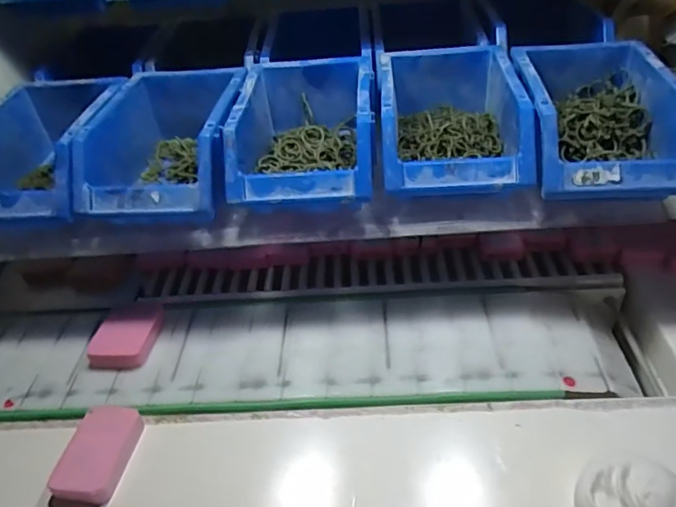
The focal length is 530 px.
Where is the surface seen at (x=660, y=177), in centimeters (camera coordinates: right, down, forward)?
(25.2, -5.9, 41.0)

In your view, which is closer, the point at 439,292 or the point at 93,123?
the point at 93,123

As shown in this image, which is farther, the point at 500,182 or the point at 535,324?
the point at 535,324

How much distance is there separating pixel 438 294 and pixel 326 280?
0.118m

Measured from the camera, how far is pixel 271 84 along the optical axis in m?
0.542

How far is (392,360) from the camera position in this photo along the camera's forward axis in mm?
466

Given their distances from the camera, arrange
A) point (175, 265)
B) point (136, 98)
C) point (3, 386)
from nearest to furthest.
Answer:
point (3, 386)
point (136, 98)
point (175, 265)

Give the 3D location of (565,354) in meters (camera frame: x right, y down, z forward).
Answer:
(0.197, 0.088, 0.458)

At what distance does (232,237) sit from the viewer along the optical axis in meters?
0.462

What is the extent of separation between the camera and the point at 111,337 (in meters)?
0.505

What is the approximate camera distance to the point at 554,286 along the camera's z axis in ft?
1.727

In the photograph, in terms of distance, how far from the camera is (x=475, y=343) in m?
0.471

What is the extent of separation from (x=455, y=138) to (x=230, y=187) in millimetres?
206

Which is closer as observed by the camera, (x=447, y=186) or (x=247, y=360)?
(x=447, y=186)

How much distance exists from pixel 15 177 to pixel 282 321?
0.311m

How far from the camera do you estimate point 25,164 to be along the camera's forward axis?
555 mm

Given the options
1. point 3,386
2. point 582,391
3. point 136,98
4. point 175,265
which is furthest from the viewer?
point 175,265

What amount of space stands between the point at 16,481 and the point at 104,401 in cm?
8.2

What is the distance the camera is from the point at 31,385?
0.480 m

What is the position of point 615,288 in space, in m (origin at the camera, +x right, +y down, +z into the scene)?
(0.277, 0.035, 0.526)

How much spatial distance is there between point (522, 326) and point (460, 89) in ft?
0.822

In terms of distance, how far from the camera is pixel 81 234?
1.568 ft

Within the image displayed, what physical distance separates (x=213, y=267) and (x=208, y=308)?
2.82 inches
